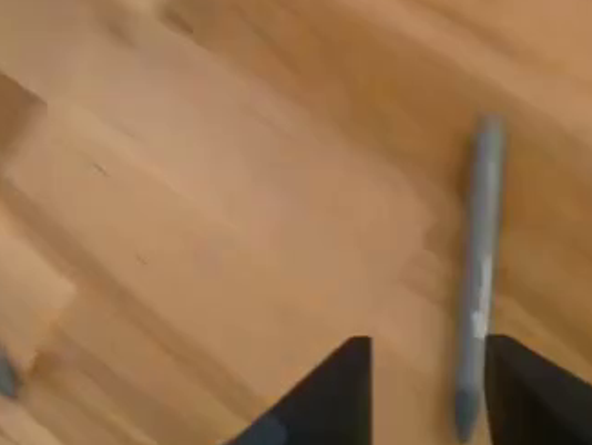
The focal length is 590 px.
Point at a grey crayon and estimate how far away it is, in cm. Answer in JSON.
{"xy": [490, 132], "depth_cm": 16.8}
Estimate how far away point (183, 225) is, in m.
0.19
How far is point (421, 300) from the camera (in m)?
0.17
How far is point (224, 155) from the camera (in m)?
0.18
